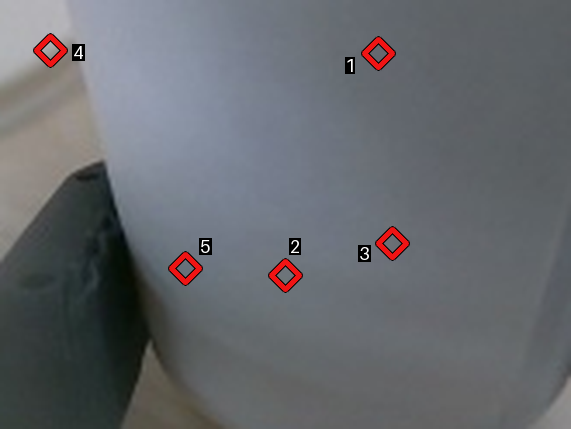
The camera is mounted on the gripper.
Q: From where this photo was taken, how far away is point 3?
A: 61 mm
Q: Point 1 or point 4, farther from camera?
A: point 4
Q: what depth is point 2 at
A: 66 mm
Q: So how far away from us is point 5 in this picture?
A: 71 mm
